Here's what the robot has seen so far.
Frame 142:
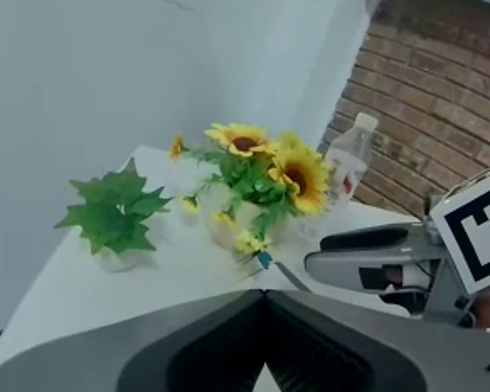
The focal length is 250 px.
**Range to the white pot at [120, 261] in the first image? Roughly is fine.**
The depth is 10 inches.

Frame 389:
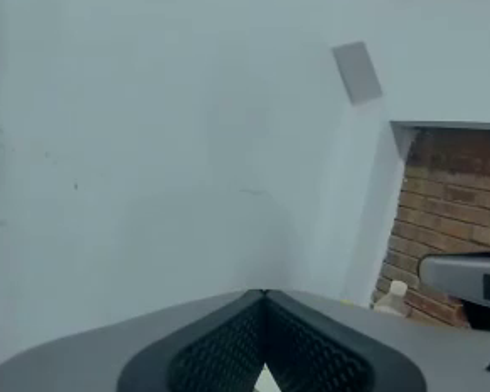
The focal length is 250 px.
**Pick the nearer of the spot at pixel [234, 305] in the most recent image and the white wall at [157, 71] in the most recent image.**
The spot at pixel [234, 305] in the most recent image is nearer.

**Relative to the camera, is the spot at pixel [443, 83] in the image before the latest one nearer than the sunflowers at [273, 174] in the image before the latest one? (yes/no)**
no

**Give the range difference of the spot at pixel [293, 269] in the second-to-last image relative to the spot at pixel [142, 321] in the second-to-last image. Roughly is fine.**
Something like 11 inches.

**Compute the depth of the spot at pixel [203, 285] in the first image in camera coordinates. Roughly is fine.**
It's about 11 inches away.

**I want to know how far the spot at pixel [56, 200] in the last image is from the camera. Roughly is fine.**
21 inches or so.

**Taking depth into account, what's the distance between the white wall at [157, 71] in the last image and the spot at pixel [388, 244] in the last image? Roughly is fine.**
Straight line: 40 inches.

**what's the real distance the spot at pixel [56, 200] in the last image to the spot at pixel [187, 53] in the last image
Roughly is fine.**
Somewhere around 19 inches.

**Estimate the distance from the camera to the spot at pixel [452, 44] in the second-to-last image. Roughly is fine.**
Maybe 21 inches.

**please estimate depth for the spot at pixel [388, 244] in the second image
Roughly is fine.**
That's 37 inches.

